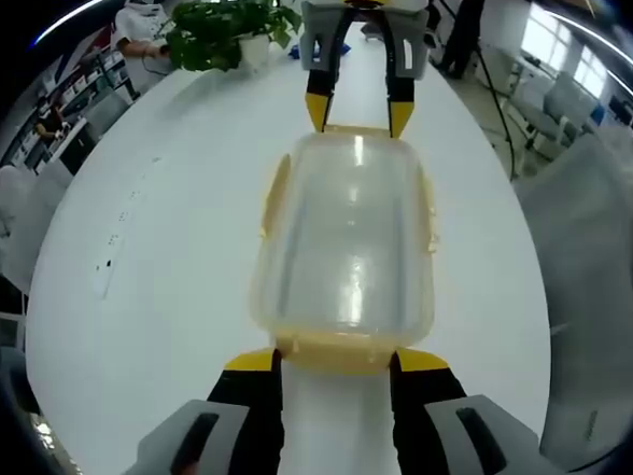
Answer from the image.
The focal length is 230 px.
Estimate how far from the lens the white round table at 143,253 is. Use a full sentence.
The white round table at 143,253 is at a depth of 23.5cm.
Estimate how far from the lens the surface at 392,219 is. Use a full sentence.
The surface at 392,219 is at a depth of 20.4cm.
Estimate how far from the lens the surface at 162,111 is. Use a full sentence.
The surface at 162,111 is at a depth of 47.1cm.
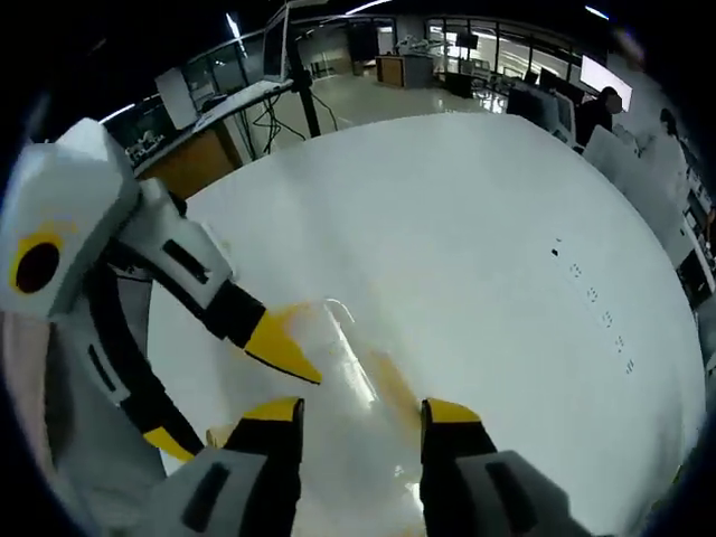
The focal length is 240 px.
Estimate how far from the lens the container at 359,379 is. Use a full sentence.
The container at 359,379 is at a depth of 19.9cm.
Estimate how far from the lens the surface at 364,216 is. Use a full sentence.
The surface at 364,216 is at a depth of 30.4cm.
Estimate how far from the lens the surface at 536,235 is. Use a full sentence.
The surface at 536,235 is at a depth of 26.3cm.
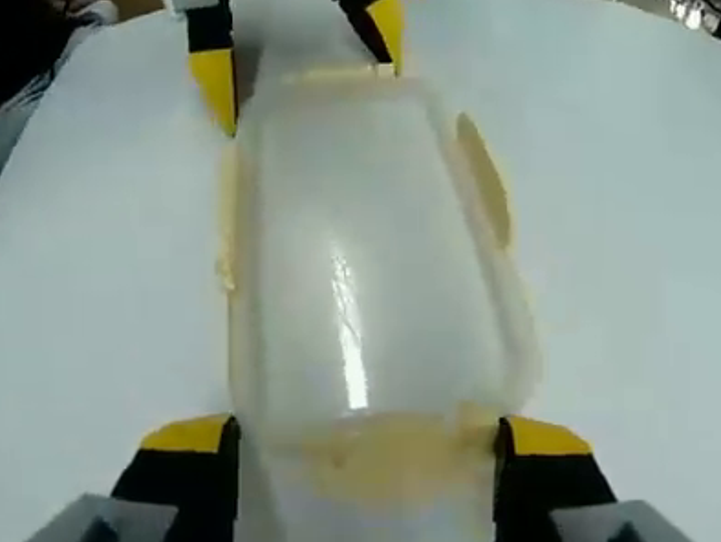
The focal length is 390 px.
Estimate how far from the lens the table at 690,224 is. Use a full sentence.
The table at 690,224 is at a depth of 16.5cm.
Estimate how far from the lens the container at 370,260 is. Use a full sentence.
The container at 370,260 is at a depth of 15.4cm.
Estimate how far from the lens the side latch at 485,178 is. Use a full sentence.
The side latch at 485,178 is at a depth of 17.5cm.
